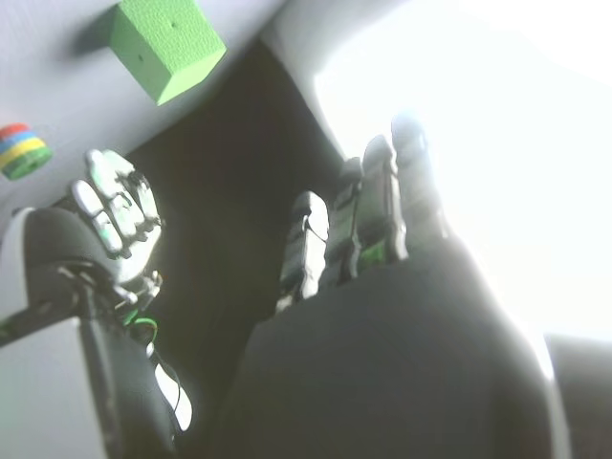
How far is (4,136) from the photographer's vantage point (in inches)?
10.58

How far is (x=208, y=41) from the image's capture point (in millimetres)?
273

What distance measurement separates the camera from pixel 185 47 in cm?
26.0

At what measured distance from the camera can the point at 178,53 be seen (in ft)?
0.84
